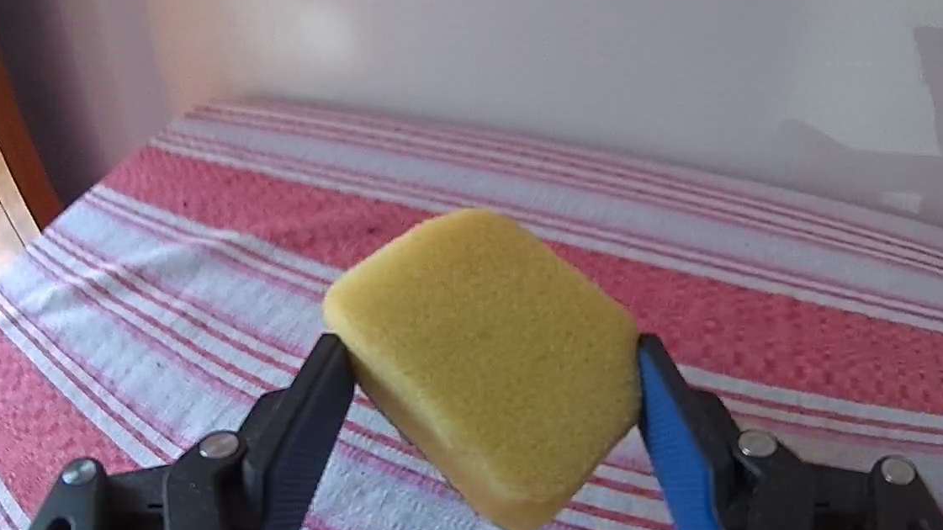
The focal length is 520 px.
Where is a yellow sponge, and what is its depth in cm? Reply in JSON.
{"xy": [495, 356], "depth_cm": 10.4}
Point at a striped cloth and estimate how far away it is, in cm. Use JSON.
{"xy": [850, 333], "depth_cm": 18.1}
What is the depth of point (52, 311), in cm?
18.8
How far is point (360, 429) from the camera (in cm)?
15.8
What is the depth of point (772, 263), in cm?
21.8
